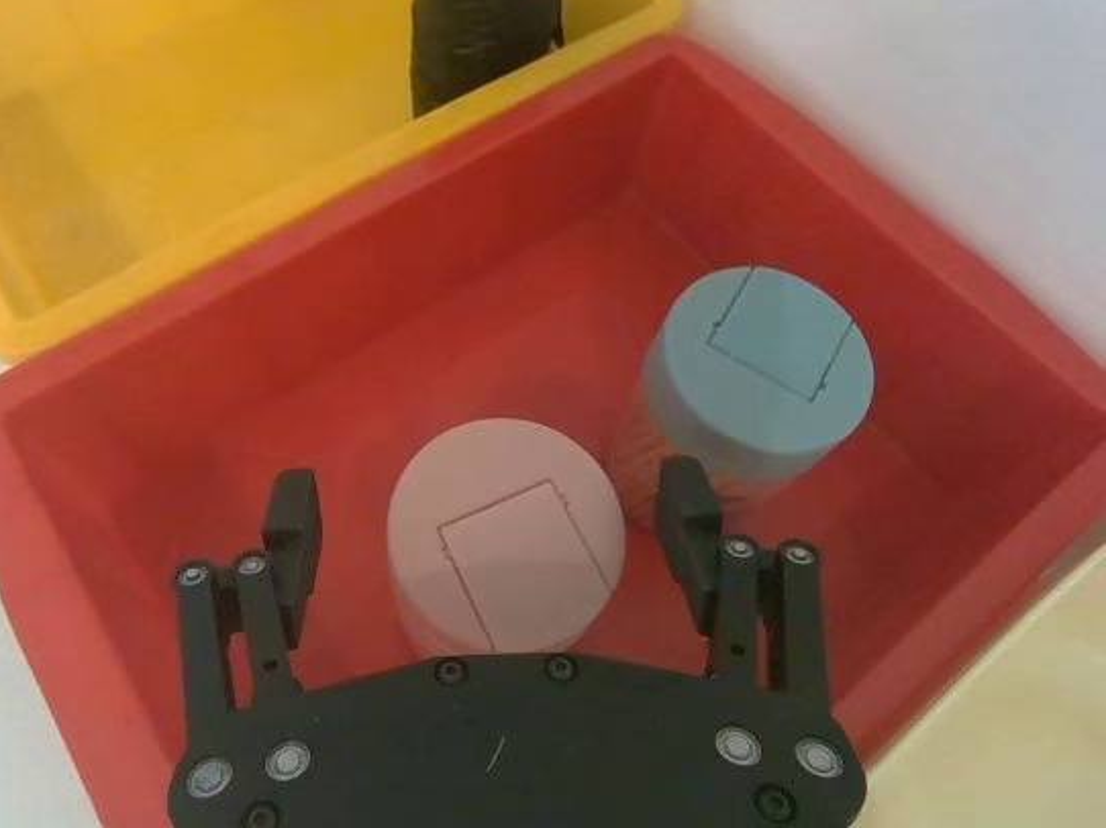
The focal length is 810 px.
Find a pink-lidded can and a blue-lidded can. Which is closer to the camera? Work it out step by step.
Pink-lidded can: pixel (505, 533), depth ≈ 16.3 cm
Blue-lidded can: pixel (758, 357), depth ≈ 18.4 cm
Comparison: 16.3 < 18.4
Closer to the camera: pink-lidded can
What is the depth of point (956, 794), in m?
0.216
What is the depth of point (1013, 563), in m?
0.175
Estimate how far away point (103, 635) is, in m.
0.164
